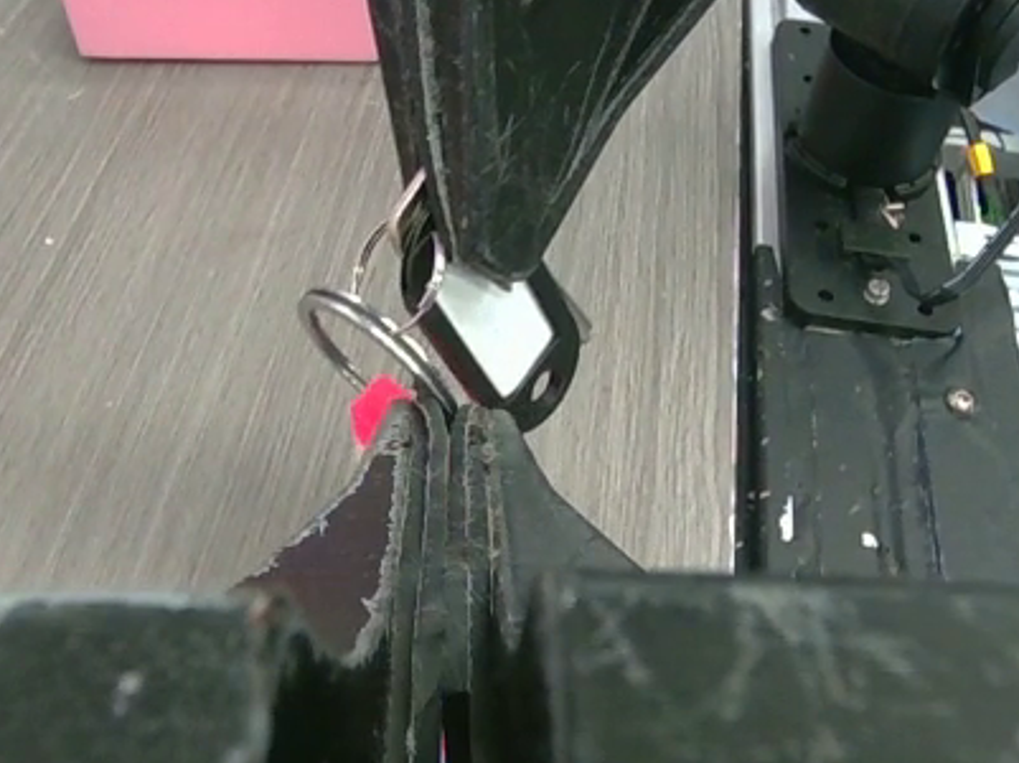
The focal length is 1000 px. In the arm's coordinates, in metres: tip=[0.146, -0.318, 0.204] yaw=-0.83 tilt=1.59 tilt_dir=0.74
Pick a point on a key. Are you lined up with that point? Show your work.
Key: at (499, 342)
Spot straight below the gripper: (452, 430)
Error right in the image: about 0.007 m
Error up in the image: about 0.007 m
Image right, in the arm's axes = (cos(yaw), sin(yaw)) = (cos(-0.83), sin(-0.83)) = (0.675, -0.738)
Image up, in the arm's axes = (-sin(yaw), cos(yaw)) = (0.738, 0.675)
Move = error right * image right + error up * image up = 0.007 * (0.675, -0.738) + 0.007 * (0.738, 0.675) = (0.010, 0.000) m
New position = tip + move = (0.146, -0.318) + (0.010, 0.000) = (0.156, -0.318) m
Distance to move = sqrt(0.010^2 + 0.000^2) = 0.010 m
Lined up (within 0.02 m)? 0.010 < 0.02, so yes
